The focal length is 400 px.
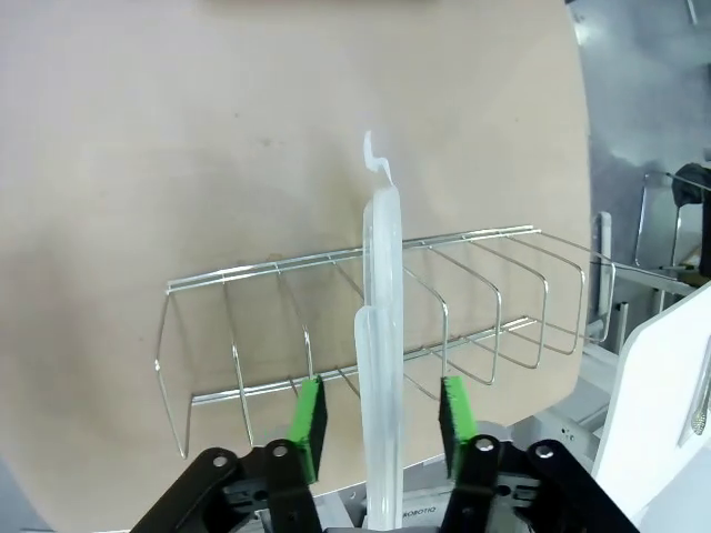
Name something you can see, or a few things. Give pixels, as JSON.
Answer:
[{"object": "wire rack", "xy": [501, 290]}]

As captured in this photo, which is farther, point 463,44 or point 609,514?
point 463,44

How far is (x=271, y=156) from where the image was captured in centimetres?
25.3

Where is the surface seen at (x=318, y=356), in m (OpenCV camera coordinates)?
(-0.028, 0.060, 0.296)

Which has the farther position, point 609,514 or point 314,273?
point 314,273

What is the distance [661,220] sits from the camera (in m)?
1.73

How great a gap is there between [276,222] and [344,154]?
66 millimetres

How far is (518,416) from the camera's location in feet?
1.28

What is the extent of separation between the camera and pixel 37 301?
220 mm

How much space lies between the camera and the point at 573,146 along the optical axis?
33.3cm

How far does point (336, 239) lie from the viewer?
0.28 metres

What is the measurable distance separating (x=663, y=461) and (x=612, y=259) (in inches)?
47.58

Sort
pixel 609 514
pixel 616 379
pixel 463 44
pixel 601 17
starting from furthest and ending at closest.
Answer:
pixel 601 17 > pixel 616 379 > pixel 463 44 > pixel 609 514

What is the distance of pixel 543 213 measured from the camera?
1.106 feet

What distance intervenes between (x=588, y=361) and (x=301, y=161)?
66.82 inches

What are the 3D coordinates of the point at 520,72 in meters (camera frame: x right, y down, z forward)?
(0.142, -0.177, 0.297)

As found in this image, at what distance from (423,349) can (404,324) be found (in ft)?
0.10

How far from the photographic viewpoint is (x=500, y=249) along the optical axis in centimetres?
32.9
